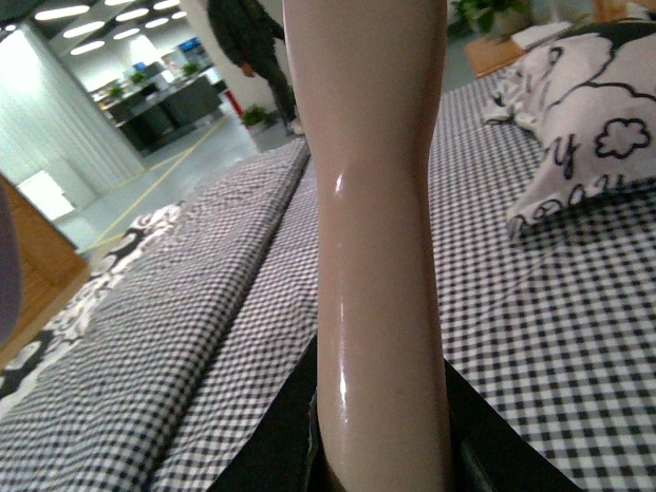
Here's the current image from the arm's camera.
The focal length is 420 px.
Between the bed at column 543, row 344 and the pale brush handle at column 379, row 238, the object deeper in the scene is the bed.
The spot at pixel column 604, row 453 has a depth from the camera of 16.5 inches.
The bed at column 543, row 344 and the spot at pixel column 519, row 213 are 8.9 inches apart.
